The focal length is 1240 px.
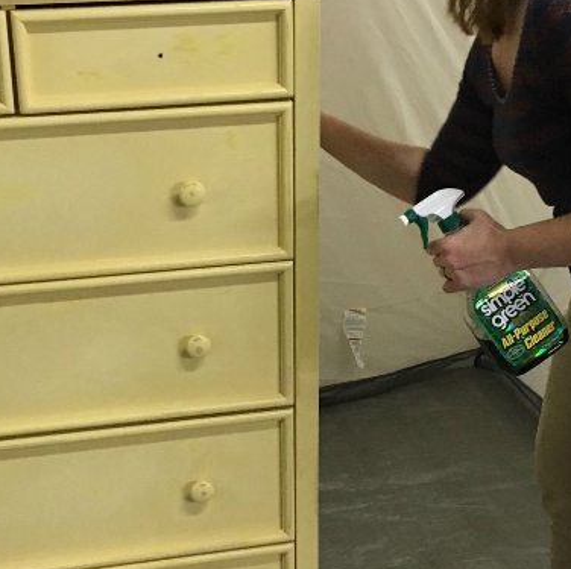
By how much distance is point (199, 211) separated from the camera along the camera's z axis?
4.95ft

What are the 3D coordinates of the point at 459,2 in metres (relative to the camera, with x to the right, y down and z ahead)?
(0.19, -0.30, 1.35)

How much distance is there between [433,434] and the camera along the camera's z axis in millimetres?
2607

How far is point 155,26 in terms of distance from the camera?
1437 mm

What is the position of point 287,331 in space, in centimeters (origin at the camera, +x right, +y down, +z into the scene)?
(0, 6, 158)

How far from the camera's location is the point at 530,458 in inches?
98.7

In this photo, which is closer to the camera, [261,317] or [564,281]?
[261,317]

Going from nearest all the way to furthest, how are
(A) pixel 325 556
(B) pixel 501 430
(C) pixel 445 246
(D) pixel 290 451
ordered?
(C) pixel 445 246 < (D) pixel 290 451 < (A) pixel 325 556 < (B) pixel 501 430

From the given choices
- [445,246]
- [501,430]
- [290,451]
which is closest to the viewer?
[445,246]

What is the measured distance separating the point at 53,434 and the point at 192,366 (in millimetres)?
192

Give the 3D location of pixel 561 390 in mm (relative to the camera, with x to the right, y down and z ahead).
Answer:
(354, 136, 1589)

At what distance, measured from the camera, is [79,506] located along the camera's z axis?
160cm

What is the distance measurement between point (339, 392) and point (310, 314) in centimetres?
120

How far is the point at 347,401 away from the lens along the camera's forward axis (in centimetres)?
276

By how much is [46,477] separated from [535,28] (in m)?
0.82

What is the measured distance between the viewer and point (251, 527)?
5.49ft

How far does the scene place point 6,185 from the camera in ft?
4.74

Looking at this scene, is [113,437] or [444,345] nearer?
[113,437]

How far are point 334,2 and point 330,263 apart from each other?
0.56m

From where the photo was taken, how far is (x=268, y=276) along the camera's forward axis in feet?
5.09

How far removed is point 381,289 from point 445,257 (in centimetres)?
139

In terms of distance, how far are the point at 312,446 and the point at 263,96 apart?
47 cm

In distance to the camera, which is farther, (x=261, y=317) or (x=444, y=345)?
(x=444, y=345)
